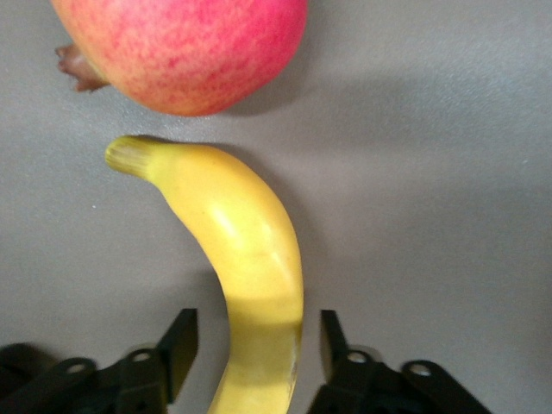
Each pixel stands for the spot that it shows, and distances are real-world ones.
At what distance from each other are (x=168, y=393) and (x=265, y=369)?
0.143ft

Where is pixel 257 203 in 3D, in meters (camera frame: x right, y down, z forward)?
(-0.009, -0.003, 0.134)

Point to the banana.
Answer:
[241, 233]

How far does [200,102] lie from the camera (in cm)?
10.7

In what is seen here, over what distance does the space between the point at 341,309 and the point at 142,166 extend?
0.402 feet

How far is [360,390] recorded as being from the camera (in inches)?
3.60

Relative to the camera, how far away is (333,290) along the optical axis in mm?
177

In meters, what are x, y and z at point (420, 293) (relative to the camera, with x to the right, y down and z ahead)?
(0.075, 0.044, 0.176)

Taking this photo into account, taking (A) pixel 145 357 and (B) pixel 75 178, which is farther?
(B) pixel 75 178

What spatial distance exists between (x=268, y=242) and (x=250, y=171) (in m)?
0.03

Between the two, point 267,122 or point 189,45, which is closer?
point 189,45

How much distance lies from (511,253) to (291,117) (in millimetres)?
131

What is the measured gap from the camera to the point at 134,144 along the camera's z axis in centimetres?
14.7

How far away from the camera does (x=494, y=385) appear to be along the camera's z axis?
0.19 meters

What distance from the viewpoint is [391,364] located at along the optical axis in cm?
18.7

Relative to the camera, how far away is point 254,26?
0.09 metres

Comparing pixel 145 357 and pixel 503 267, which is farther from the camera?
pixel 503 267

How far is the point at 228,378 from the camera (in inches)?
6.11
